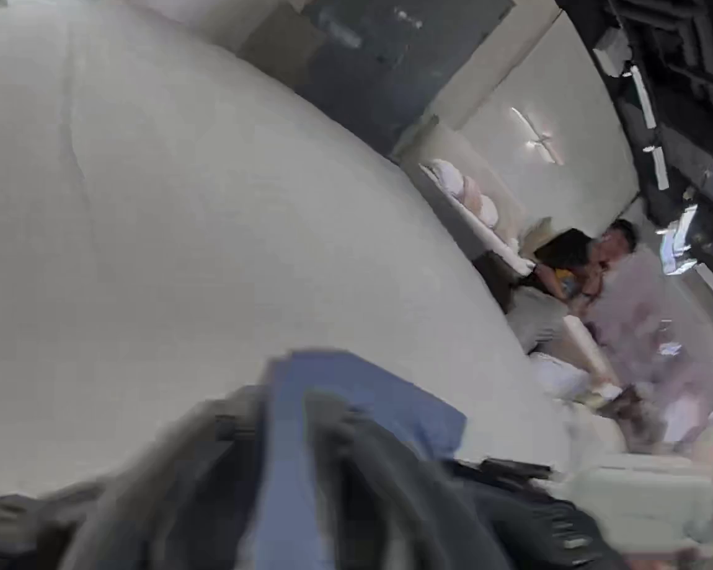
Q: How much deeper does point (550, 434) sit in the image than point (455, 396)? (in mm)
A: 206 millimetres
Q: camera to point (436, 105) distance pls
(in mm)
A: 2945 millimetres
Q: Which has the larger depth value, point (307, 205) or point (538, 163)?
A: point (538, 163)
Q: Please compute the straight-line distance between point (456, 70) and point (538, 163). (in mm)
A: 1618 millimetres
